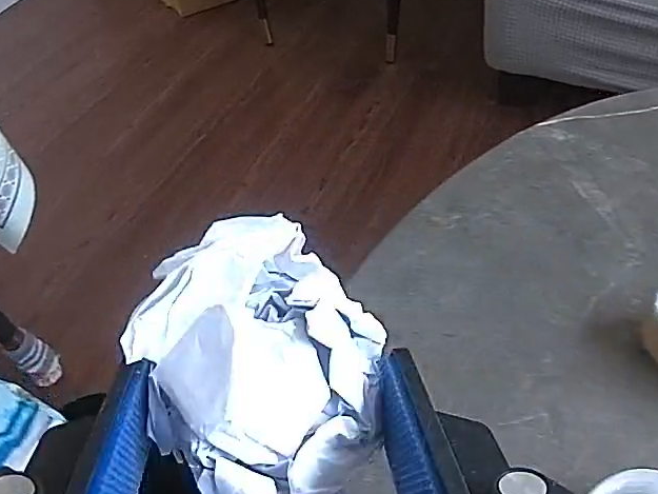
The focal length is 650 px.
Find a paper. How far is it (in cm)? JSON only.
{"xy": [263, 397], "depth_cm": 10.4}
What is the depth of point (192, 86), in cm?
136.0
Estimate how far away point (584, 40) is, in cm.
91.8
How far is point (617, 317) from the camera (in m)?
0.19
